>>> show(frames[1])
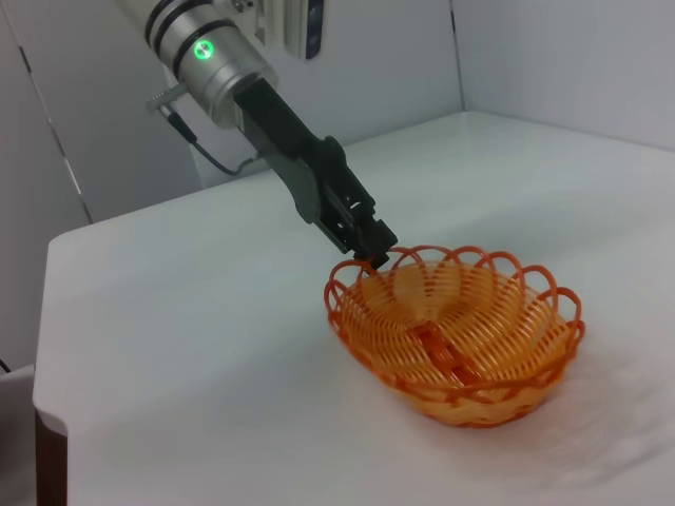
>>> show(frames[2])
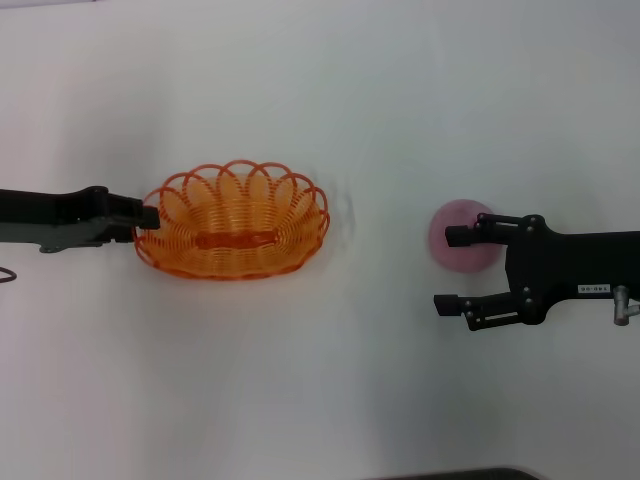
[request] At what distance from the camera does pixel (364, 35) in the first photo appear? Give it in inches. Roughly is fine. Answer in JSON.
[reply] {"answer_in": 34}
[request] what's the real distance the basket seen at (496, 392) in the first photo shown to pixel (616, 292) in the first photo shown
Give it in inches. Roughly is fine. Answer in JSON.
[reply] {"answer_in": 6}
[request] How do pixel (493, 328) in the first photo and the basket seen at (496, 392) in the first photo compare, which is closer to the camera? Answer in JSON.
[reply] {"answer": "basket seen at (496, 392) in the first photo"}
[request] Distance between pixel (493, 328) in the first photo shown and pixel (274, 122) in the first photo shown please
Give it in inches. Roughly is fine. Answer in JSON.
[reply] {"answer_in": 7}
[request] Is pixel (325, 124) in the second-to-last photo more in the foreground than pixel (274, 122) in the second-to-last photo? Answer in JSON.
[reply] {"answer": false}
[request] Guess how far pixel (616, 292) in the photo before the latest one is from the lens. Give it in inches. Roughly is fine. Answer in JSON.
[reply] {"answer_in": 16}
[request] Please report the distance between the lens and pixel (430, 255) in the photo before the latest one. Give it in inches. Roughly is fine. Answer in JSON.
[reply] {"answer_in": 20}
